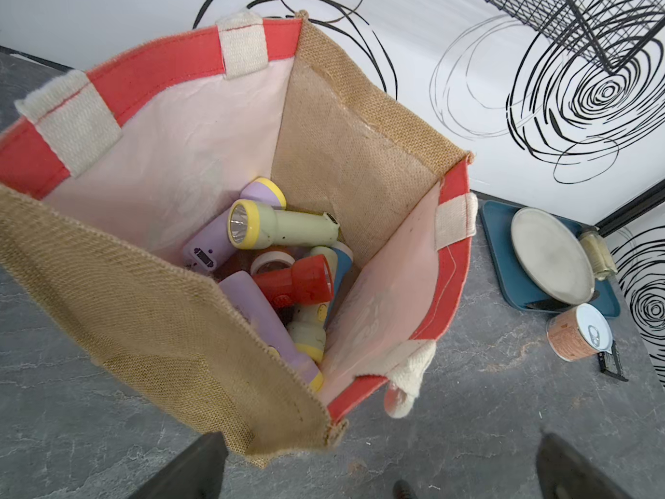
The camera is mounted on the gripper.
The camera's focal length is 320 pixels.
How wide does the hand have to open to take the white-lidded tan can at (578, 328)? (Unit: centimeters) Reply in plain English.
In reality, the white-lidded tan can at (578, 328) is 9.8cm wide.

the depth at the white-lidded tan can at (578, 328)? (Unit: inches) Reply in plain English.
Measured from the camera, the white-lidded tan can at (578, 328) is 20.1in away.

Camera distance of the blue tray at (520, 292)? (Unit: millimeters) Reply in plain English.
The z-distance from the camera to the blue tray at (520, 292) is 574mm.

